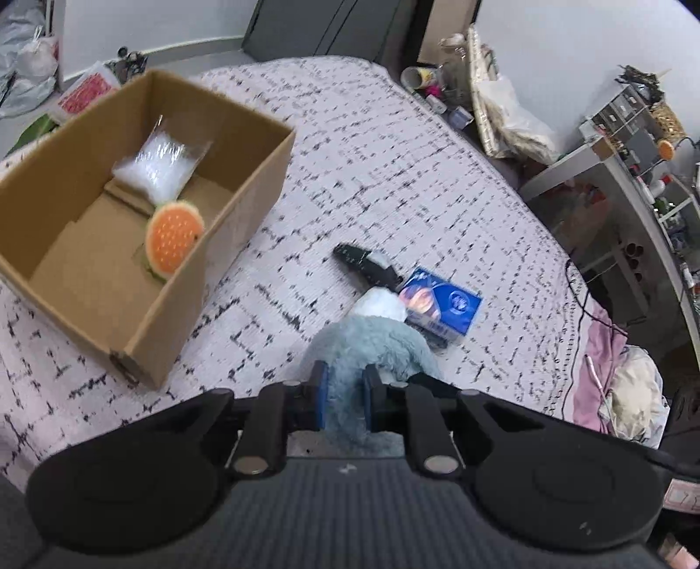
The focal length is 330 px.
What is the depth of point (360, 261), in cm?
28.2
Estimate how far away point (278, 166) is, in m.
0.22
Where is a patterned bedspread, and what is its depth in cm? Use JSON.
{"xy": [377, 172], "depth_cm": 38.9}
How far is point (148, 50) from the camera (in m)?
0.85
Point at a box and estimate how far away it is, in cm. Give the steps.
Location: (441, 307)
Endpoints: (401, 287), (470, 322)
Size in pixels = √((470 - 401)² + (322 - 287)²) = 77 px
Actual size ≈ 6.9 cm
Depth = focal length × actual size / size in pixels = 330 × 6.9 / 77 = 29.6 cm
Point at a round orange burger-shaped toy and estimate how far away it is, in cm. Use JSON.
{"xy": [176, 226], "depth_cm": 20.9}
